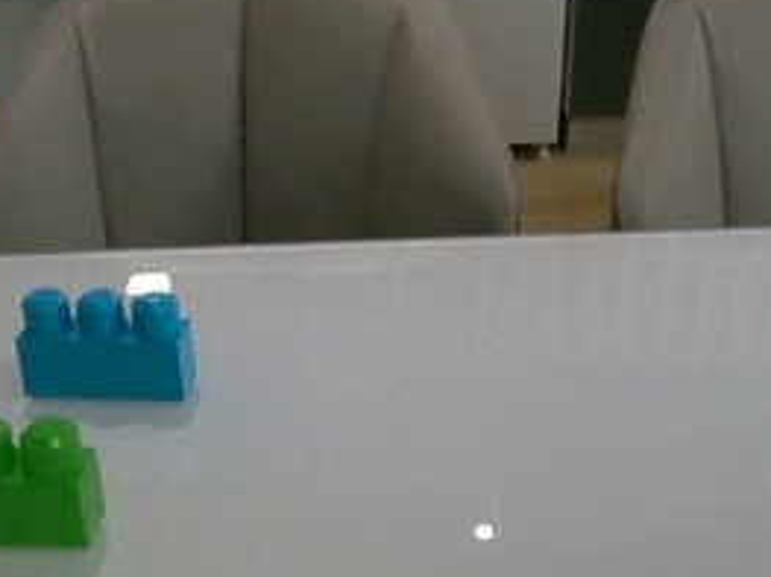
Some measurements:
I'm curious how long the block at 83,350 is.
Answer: around 3.9 inches
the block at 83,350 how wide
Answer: 2.4 inches wide.
